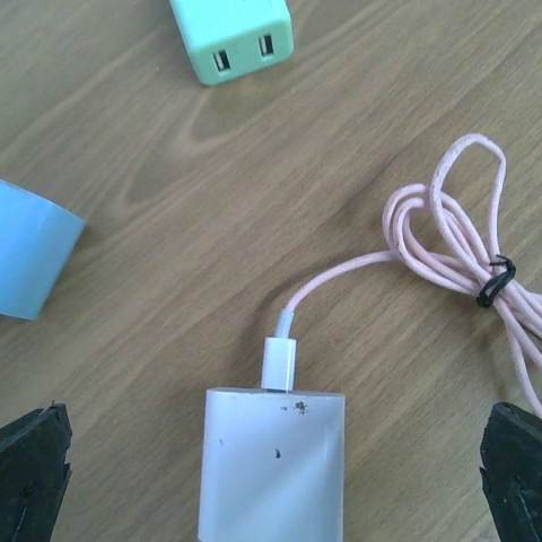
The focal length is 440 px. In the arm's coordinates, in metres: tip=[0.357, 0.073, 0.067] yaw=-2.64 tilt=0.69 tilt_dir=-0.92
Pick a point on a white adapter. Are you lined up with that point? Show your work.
White adapter: at (273, 460)
Where the gripper would land, going straight down: (287, 422)
Error right in the picture: about -0.004 m
Error up in the picture: about -0.011 m
Picture right, in the arm's axes = (cos(yaw), sin(yaw)) = (cos(-2.64), sin(-2.64)) = (-0.877, -0.481)
Picture up, in the arm's axes = (-sin(yaw), cos(yaw)) = (0.481, -0.877)
Move = error right * picture right + error up * picture up = -0.004 * (-0.877, -0.481) + (-0.011) * (0.481, -0.877) = (-0.002, 0.012) m
New position = tip + move = (0.357, 0.073) + (-0.002, 0.012) = (0.355, 0.085) m
Distance to move = sqrt((-0.002)^2 + 0.012^2) = 0.012 m
Lined up (within 0.02 m)? 0.012 < 0.02, so yes
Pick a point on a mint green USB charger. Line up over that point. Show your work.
Mint green USB charger: at (233, 38)
Where the gripper would land, going straight down: (287, 422)
Error right in the picture: about -0.017 m
Error up in the picture: about 0.131 m
Picture right, in the arm's axes = (cos(yaw), sin(yaw)) = (cos(-2.64), sin(-2.64)) = (-0.877, -0.481)
Picture up, in the arm's axes = (-sin(yaw), cos(yaw)) = (0.481, -0.877)
Move = error right * picture right + error up * picture up = -0.017 * (-0.877, -0.481) + 0.131 * (0.481, -0.877) = (0.078, -0.107) m
New position = tip + move = (0.357, 0.073) + (0.078, -0.107) = (0.435, -0.034) m
Distance to move = sqrt(0.078^2 + (-0.107)^2) = 0.132 m
Lined up before moving (within 0.02 m)? 0.132 >= 0.02, so no
